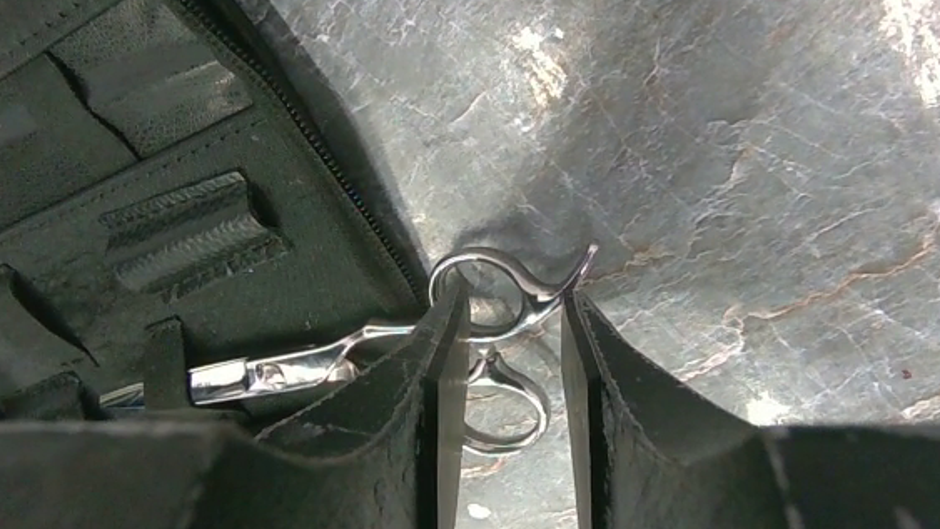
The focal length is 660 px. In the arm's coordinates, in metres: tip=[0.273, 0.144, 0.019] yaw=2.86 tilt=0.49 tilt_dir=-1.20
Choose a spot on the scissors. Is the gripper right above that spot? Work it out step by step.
Scissors: at (232, 379)
Spot straight below the gripper: (525, 287)
Offset right in the picture ≈ -0.085 m
Offset up in the picture ≈ -0.041 m
Picture right, in the arm's axes = (cos(yaw), sin(yaw)) = (cos(2.86), sin(2.86)) = (-0.961, 0.278)
Picture up, in the arm's axes = (-sin(yaw), cos(yaw)) = (-0.278, -0.961)
Move = offset right · picture right + offset up · picture up = -0.085 · (-0.961, 0.278) + (-0.041) · (-0.278, -0.961) = (0.093, 0.016) m
Goal = tip + move = (0.273, 0.144) + (0.093, 0.016) = (0.366, 0.160) m
Distance to move = √(0.093² + 0.016²) = 0.094 m
Lined up (within 0.02 m)? 0.094 ≥ 0.02, so no
